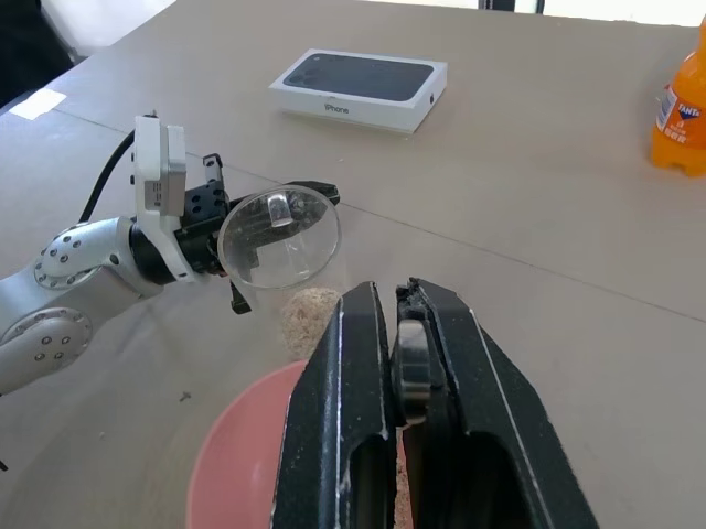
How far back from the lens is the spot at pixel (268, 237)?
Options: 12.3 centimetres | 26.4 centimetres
26.4 centimetres
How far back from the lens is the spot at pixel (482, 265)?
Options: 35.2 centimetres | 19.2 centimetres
35.2 centimetres
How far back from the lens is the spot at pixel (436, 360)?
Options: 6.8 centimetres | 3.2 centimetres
6.8 centimetres
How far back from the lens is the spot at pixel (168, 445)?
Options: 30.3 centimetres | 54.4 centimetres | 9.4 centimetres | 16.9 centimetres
30.3 centimetres
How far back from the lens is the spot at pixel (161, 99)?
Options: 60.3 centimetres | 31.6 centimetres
60.3 centimetres
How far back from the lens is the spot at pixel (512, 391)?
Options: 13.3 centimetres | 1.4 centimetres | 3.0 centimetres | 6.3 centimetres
6.3 centimetres
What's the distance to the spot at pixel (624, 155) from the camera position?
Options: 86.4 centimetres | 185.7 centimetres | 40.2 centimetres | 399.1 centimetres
40.2 centimetres
